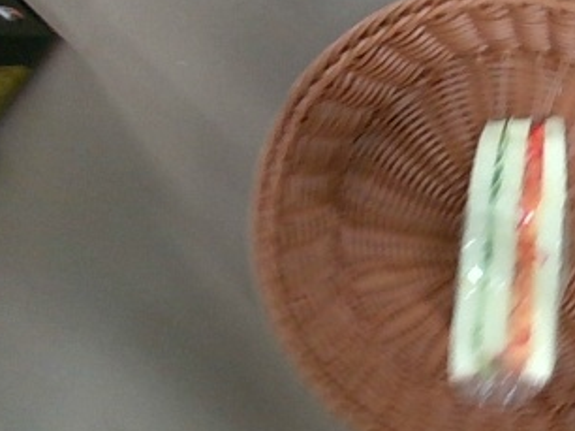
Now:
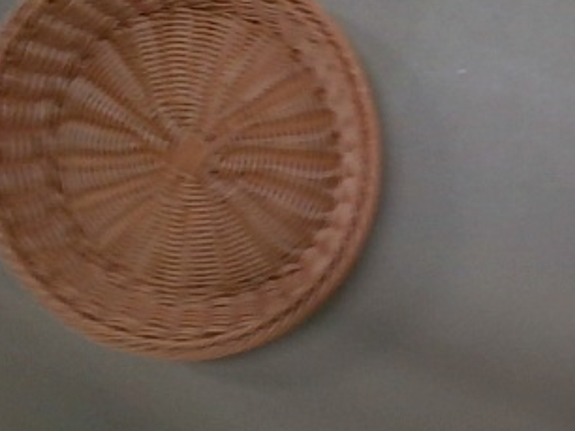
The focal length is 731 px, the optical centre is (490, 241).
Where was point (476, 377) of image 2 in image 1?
out of view
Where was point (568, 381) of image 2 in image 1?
out of view
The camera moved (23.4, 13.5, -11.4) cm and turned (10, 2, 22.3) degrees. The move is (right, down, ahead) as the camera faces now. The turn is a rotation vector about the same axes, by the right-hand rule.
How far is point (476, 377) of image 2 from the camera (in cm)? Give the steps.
Match in image 1: out of view, so can't triangulate
Estimated depth ≈ 58.1 cm
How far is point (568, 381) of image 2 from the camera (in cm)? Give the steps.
Match in image 1: out of view, so can't triangulate
Estimated depth ≈ 58.3 cm
